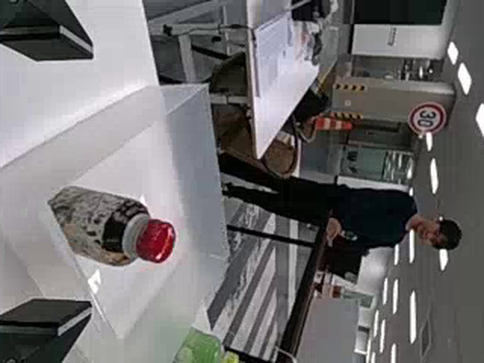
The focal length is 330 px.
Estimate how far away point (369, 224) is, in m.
2.196
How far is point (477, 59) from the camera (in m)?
5.979
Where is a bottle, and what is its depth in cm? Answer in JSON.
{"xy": [114, 233], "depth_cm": 28.7}
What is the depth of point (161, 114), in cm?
35.7
